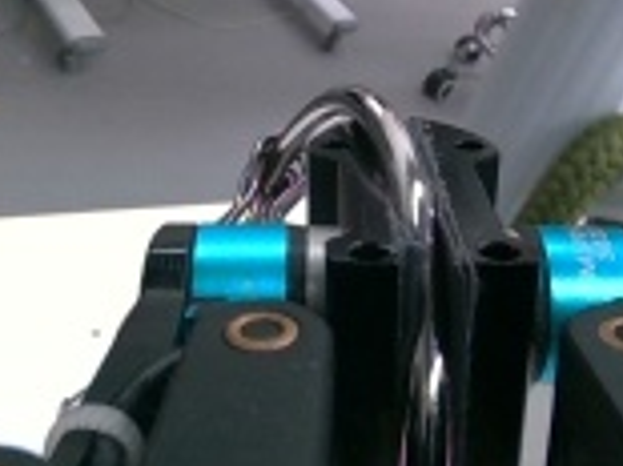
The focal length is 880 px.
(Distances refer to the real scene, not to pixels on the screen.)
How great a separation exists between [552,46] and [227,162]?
1.379 m

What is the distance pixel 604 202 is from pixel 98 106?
4.694 ft

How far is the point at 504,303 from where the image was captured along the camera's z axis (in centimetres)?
7.9

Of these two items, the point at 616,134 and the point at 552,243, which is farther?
the point at 616,134

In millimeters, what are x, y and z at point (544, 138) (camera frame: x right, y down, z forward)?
(31, -13, 117)

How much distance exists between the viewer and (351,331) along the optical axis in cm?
8.2

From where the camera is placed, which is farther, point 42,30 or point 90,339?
point 42,30

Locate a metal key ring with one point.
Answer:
[355,114]

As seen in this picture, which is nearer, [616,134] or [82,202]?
[616,134]

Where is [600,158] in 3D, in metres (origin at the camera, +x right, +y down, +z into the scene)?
(0.038, -0.010, 0.114)

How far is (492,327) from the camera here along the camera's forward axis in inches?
3.12

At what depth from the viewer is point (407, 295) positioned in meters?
0.083

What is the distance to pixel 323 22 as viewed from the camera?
1.823 meters

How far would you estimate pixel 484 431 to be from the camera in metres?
0.082

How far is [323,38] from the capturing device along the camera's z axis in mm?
1827

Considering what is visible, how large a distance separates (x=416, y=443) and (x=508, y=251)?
2.0 cm

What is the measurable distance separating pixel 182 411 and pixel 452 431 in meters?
0.031

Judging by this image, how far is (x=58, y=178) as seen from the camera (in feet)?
4.334
